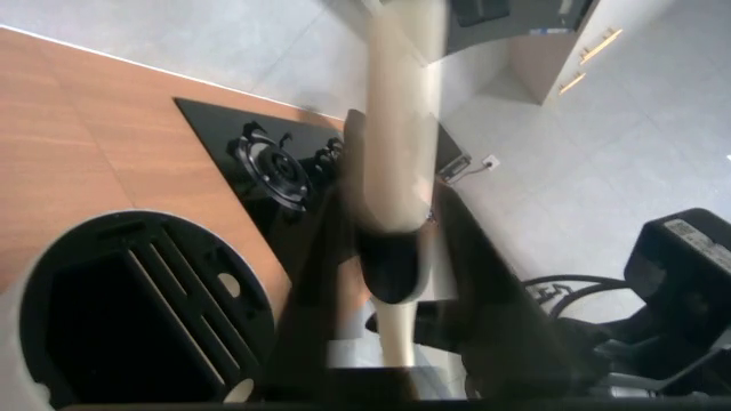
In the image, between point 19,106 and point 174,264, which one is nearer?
point 174,264

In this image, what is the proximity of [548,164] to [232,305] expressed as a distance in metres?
1.667

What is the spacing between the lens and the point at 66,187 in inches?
16.59

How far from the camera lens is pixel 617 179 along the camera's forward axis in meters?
1.605

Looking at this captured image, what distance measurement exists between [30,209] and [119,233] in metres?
0.275

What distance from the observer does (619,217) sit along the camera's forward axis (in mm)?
1549

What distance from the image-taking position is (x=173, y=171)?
0.543 m

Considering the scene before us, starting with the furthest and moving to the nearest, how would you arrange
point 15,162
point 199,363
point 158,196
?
point 158,196, point 15,162, point 199,363

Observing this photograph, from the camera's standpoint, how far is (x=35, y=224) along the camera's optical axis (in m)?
0.372

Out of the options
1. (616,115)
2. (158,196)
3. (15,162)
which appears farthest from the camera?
(616,115)

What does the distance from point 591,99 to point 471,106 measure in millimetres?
515

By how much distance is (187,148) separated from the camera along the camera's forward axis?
0.589 metres

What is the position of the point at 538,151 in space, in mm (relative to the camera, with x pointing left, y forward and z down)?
(-757, 1623, -255)

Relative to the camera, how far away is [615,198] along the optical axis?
158.8 centimetres

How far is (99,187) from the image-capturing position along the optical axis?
1.487 feet

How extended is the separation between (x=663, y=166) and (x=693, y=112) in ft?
0.757

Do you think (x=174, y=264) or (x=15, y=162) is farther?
(x=15, y=162)

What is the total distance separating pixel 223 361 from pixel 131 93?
51.7cm

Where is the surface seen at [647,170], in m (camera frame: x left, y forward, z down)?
(-1.214, 1.586, -0.167)

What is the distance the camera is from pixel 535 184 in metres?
1.627

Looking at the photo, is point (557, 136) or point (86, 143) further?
point (557, 136)

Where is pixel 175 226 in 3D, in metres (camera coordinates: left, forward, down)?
(0.121, 0.236, 0.011)

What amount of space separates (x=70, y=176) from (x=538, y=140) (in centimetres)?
165.5
